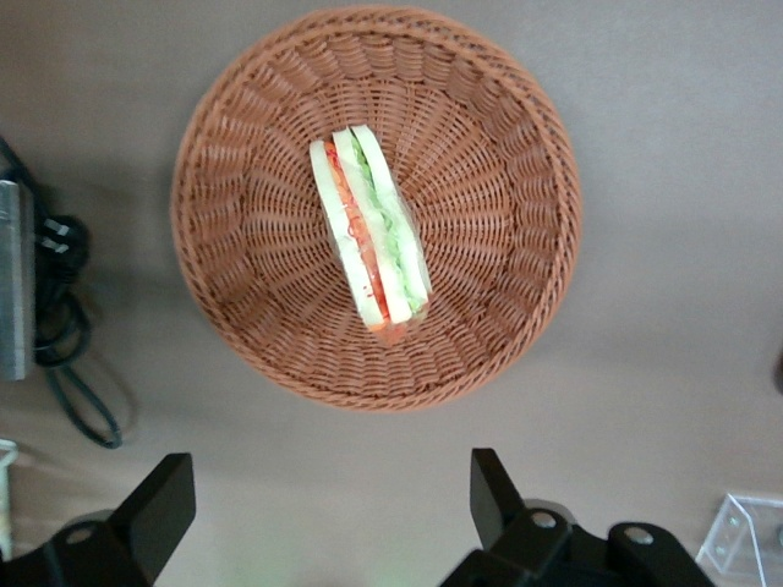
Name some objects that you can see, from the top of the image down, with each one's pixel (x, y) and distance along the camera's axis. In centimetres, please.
brown wicker basket: [478, 153]; 35.9 cm
wrapped sandwich: [378, 247]; 29.4 cm

